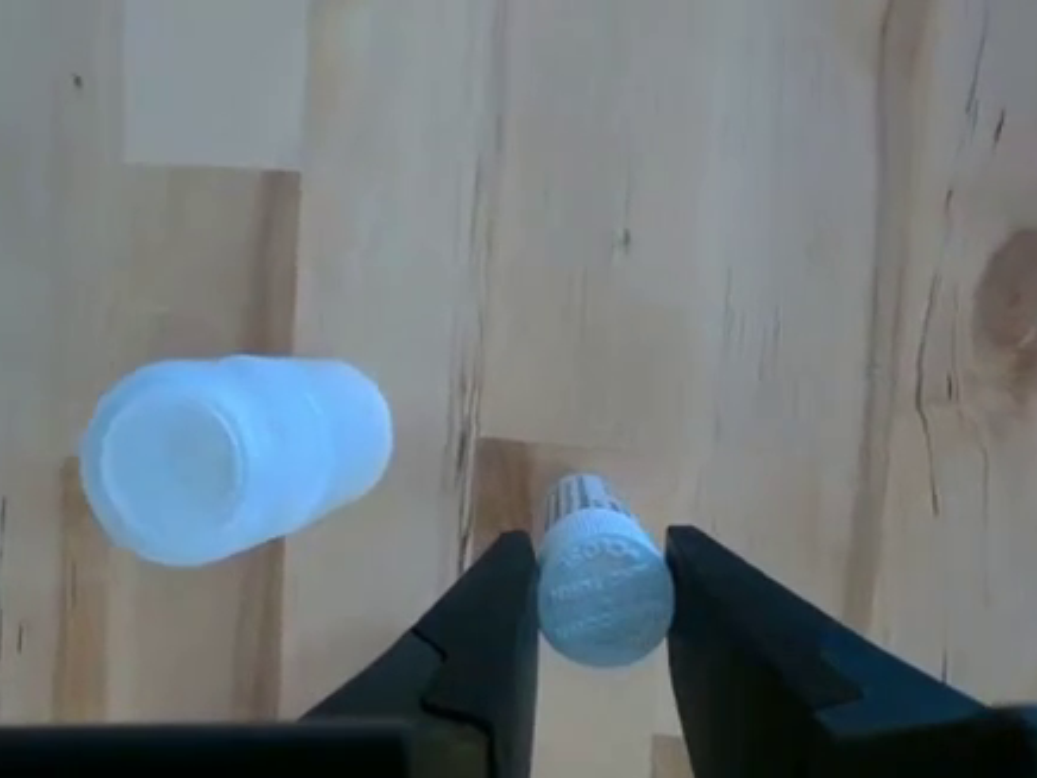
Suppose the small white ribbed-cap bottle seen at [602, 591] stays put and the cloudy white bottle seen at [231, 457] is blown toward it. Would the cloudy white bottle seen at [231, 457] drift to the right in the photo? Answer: yes
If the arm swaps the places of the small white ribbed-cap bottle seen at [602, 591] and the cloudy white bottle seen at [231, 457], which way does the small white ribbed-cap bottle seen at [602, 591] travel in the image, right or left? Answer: left
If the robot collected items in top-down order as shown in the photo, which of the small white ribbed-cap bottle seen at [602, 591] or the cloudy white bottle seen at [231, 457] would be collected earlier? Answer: the cloudy white bottle
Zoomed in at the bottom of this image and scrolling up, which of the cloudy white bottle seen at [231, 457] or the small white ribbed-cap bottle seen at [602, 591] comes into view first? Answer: the small white ribbed-cap bottle
